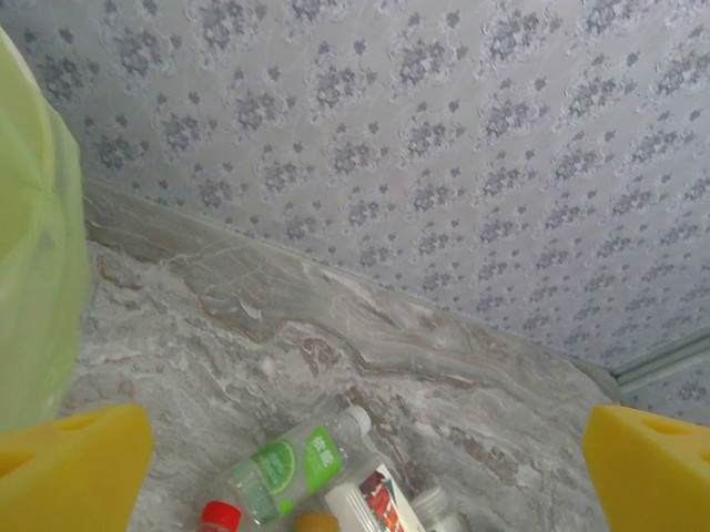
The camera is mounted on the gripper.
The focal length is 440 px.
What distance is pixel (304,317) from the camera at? 54.3 cm
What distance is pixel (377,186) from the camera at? 53.3 cm
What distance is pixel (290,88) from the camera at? 43.5 cm
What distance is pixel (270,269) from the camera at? 55.7 cm
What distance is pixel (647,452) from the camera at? 7.4 cm
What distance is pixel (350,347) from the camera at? 55.4 cm
